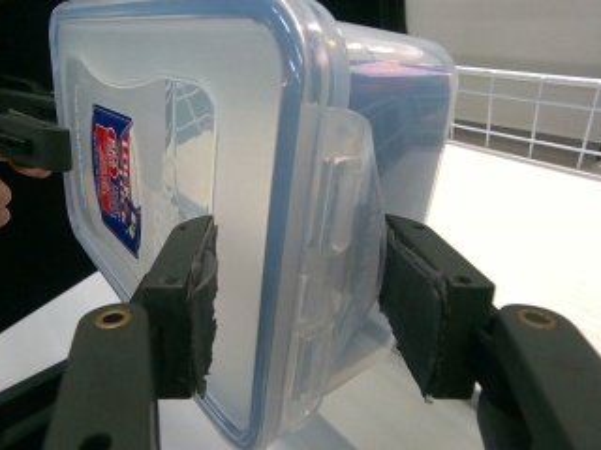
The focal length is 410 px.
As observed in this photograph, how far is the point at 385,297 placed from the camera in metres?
0.096

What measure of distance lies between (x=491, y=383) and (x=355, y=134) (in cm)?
5.1

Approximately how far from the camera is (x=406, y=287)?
8.6cm

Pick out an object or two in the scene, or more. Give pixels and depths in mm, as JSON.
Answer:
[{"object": "container", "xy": [241, 141], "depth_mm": 91}]

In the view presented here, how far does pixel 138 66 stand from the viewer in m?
0.147

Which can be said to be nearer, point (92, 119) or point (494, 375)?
point (494, 375)

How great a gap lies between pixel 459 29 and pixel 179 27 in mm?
1735

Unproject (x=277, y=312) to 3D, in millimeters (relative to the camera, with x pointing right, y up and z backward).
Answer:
(-5, -19, -88)

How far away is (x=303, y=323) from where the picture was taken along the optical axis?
9.3cm

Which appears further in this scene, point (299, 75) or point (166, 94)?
point (166, 94)

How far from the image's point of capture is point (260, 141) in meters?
0.085

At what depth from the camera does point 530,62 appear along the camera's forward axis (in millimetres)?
1489

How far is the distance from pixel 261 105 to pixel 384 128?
32 mm

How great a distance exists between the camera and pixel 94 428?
0.144ft

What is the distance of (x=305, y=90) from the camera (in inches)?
2.95

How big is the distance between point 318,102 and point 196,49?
0.040 meters

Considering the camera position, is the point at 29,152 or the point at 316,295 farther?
the point at 29,152

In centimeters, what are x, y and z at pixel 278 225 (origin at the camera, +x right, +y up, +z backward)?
(-0.5, 0.0, -8.2)
